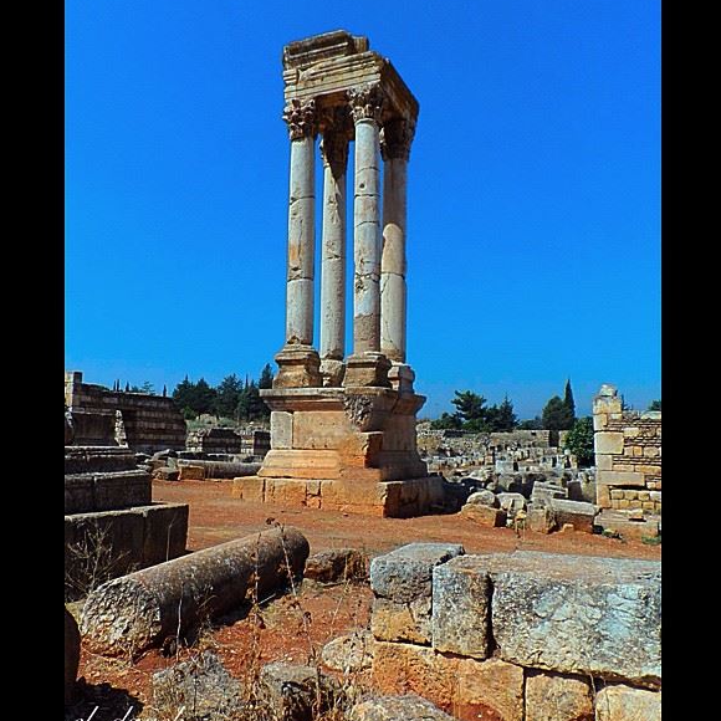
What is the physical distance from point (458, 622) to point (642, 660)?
91 cm

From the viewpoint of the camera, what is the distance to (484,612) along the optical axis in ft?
11.5

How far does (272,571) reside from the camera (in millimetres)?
5803

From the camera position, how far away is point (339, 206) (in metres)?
14.3

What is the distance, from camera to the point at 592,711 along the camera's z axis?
3.18m

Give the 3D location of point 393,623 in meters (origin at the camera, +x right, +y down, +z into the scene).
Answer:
(0.18, 1.47, 3.82)

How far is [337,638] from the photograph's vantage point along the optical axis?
14.3 ft

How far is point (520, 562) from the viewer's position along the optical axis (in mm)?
3845

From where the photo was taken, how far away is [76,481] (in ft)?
18.6

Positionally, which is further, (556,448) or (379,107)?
(556,448)

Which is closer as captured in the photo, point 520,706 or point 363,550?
point 520,706

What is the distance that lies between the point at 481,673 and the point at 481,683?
0.05 metres

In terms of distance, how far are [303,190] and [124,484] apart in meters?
8.63

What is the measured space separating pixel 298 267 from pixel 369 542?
6658 millimetres

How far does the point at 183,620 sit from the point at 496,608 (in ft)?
6.96

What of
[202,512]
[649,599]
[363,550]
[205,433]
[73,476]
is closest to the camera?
[649,599]

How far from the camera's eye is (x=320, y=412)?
40.8 ft

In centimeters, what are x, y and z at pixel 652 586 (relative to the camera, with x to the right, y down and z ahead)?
(136, 105, 318)

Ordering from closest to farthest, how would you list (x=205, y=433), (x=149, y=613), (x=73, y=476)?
1. (x=149, y=613)
2. (x=73, y=476)
3. (x=205, y=433)

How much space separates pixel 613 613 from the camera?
3.17m

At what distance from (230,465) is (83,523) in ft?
45.1

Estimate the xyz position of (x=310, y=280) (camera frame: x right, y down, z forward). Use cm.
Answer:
(-99, -158, 1345)

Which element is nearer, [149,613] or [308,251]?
[149,613]
